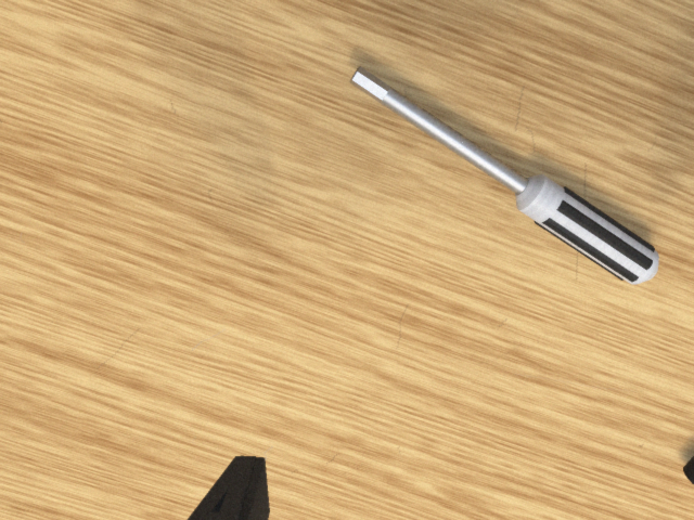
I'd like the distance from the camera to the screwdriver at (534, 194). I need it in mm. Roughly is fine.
It's 178 mm away.

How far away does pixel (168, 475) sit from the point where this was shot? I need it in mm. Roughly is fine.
Roughly 240 mm from the viewpoint.

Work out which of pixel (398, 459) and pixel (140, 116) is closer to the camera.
Looks like pixel (140, 116).

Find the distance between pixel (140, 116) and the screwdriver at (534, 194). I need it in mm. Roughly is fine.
My estimate is 115 mm.

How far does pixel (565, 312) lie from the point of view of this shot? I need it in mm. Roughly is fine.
Depth: 205 mm.

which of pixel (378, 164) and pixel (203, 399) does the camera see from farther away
pixel (203, 399)

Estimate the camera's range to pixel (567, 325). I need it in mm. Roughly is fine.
It's roughly 207 mm from the lens.

